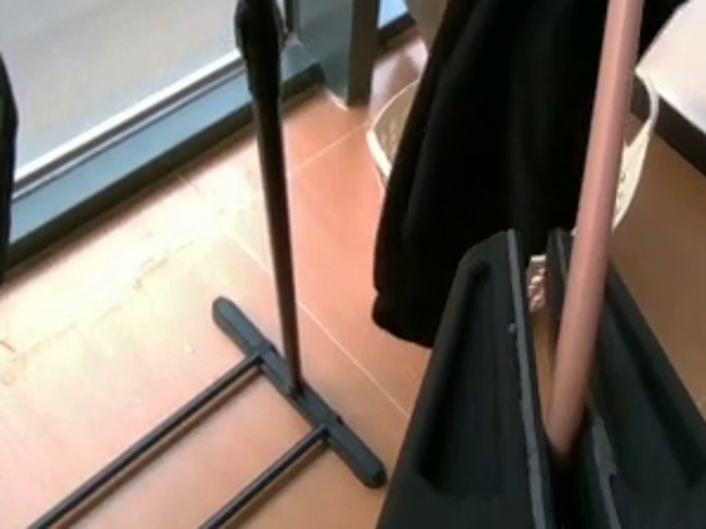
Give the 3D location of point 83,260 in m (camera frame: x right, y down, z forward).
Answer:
(-0.442, -0.004, 1.375)

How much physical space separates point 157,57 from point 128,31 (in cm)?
8.4

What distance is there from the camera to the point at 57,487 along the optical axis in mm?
1197

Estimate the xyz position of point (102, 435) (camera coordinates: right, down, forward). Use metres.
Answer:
(-0.375, 0.263, 1.237)

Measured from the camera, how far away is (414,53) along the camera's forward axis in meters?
1.658

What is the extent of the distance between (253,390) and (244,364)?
0.046 metres

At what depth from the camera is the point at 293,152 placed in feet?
4.985

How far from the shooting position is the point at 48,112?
51.59 inches

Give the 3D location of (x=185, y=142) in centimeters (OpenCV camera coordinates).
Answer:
(-29.1, -21.6, 144.7)

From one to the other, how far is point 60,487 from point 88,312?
0.929ft

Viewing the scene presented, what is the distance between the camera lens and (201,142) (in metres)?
1.476

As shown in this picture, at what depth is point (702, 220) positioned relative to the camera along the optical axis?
146.8cm

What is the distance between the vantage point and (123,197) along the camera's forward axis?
1428 millimetres

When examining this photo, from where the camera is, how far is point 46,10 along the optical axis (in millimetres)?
1178

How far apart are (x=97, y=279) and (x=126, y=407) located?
9.14 inches

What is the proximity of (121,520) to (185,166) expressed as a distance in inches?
24.96

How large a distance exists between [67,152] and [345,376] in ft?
1.953

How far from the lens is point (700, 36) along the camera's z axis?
4.490 feet
